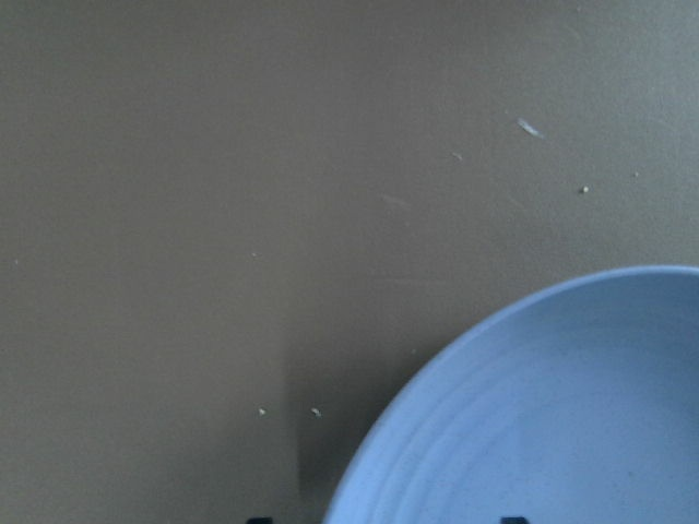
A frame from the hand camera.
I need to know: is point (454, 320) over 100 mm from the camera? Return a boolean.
true
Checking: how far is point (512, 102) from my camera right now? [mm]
179 mm
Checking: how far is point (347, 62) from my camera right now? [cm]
17.0 cm
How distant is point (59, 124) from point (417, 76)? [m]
0.116 m
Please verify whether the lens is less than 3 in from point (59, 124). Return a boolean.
false
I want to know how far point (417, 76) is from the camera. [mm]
173 mm
